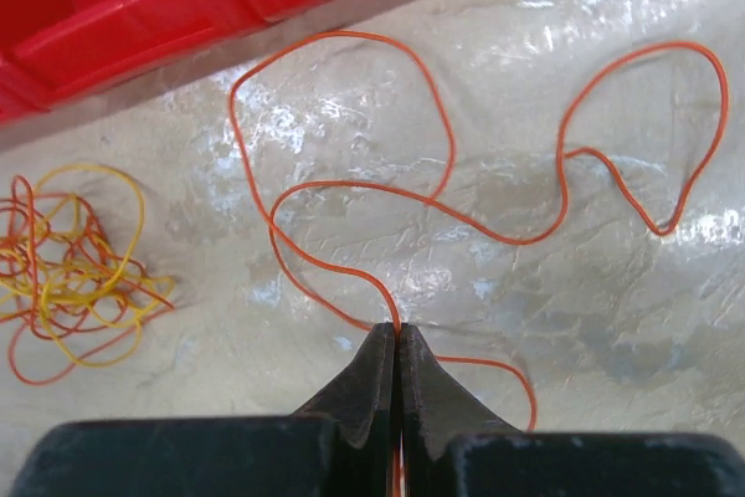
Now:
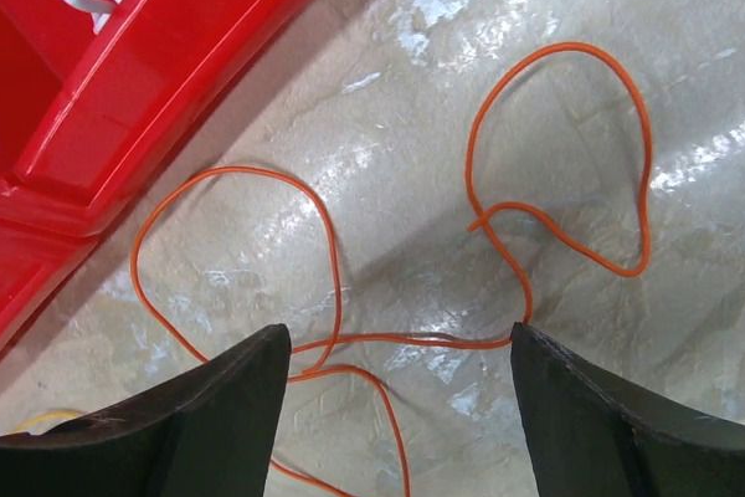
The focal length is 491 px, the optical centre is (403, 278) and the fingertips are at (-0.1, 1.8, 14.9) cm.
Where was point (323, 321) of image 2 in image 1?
[403, 180]
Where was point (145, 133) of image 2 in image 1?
out of view
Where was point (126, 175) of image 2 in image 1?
out of view
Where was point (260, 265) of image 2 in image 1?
[374, 113]
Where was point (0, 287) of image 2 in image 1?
[161, 29]
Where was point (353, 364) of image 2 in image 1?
[410, 224]
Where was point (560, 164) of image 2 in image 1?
[648, 133]
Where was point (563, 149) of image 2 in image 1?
[655, 122]
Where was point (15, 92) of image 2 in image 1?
out of view
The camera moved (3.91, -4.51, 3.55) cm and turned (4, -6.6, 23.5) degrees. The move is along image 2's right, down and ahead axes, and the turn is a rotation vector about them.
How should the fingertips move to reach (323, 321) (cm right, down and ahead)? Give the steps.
Match in image 1: (403, 180)
Lens distortion: small
With the camera's turn undone = (403, 180) rotated by (-4, 6.6, -23.5) degrees = (426, 211)
Parallax in y = 211 − 321 = -110 px
Pixels from centre = 211 − 278 = -67 px
Depth = (focal length × move down − pixels from centre × move ahead) / parallax = (491 × (-4.51) − (-67) × 3.55) / (-110) = (-2214.41 − (-237.85)) / (-110) = -1976.56 / (-110) = 18.0 cm
Right of the camera = (x − centre x) × depth / focal length = (323 − 403) × 18.0 / 491 = -2.9 cm
Down from the camera = (y − centre y) × depth / focal length = (321 − 278) × 18.0 / 491 = 1.6 cm
Offset = (right, down, depth) − fingertips = (-2.9, 1.6, 18.0) − (-0.1, 1.8, 14.9) = (-2.8, -0.2, 3.1) cm
Is that point where the fingertips would close? no
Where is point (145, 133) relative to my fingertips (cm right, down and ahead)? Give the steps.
Match in image 1: out of view, so can't triangulate
Estimated depth ≈ 13.2 cm
Right of the camera = (x − centre x) × depth / focal length = (145 − 403) × 13.2 / 491 = -6.9 cm
Down from the camera = (y − centre y) × depth / focal length = (133 − 278) × 13.2 / 491 = -3.9 cm
Offset = (right, down, depth) − fingertips = (-6.9, -3.9, 13.2) − (-0.1, 1.8, 14.9) = (-6.8, -5.7, -1.7) cm
Is that point where the fingertips would close? no
